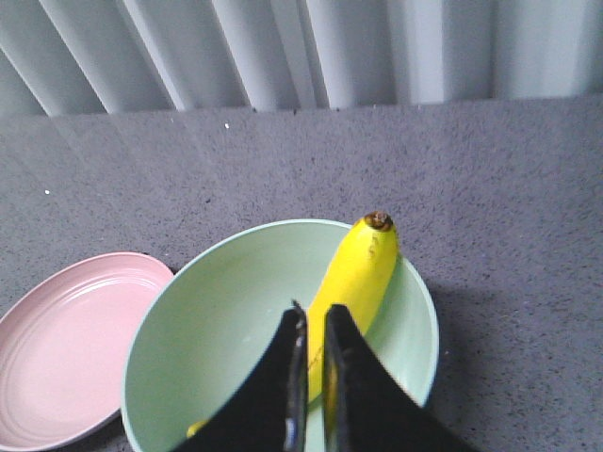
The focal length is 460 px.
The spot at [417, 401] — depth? Roughly 24.6 centimeters
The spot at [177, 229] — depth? Roughly 54.2 centimeters
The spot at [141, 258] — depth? Roughly 47.5 centimeters
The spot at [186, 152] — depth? Roughly 66.9 centimeters
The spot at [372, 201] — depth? Roughly 50.0 centimeters
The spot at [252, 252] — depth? Roughly 36.3 centimeters
